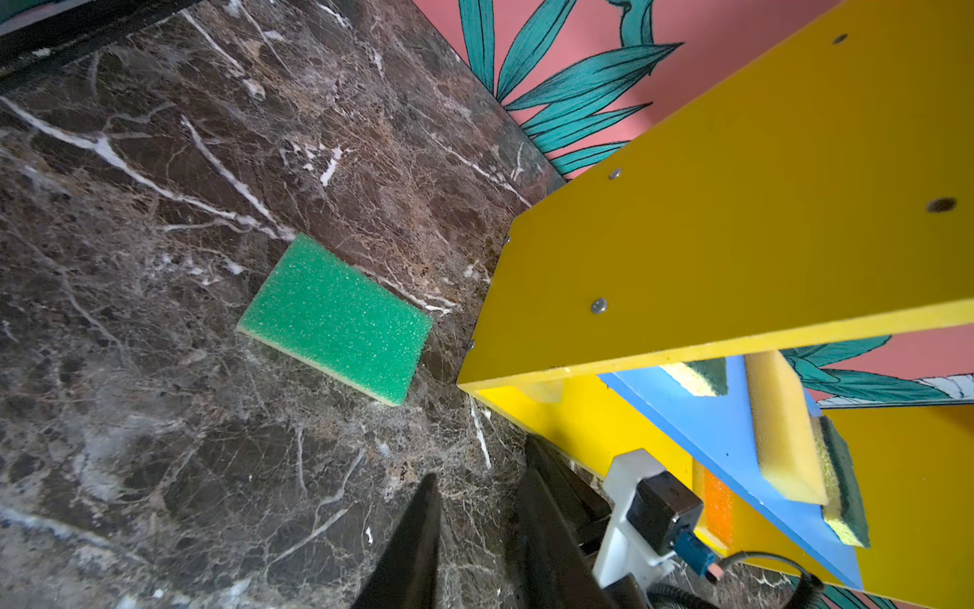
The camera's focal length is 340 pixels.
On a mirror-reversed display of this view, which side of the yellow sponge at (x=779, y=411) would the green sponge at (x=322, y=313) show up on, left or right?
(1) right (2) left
1
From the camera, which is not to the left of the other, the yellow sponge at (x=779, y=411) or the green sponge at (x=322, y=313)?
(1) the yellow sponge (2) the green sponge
1
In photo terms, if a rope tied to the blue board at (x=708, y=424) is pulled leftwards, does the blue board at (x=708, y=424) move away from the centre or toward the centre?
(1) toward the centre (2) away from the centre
1
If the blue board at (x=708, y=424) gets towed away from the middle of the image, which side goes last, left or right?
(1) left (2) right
1
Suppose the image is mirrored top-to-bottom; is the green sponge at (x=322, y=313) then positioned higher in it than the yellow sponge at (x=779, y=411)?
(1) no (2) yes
1
